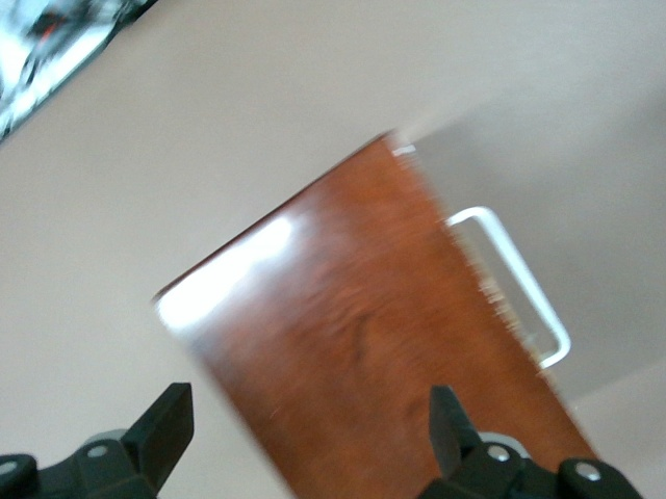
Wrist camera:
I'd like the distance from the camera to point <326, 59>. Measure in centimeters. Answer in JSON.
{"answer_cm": 51.2}
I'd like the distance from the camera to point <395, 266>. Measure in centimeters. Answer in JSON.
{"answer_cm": 32.8}
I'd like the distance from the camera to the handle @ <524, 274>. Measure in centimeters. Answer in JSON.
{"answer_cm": 51.5}
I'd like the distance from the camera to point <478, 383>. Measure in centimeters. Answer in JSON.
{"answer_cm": 33.2}
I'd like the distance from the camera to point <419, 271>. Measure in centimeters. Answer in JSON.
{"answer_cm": 32.6}
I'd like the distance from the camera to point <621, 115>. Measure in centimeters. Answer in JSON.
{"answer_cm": 46.9}
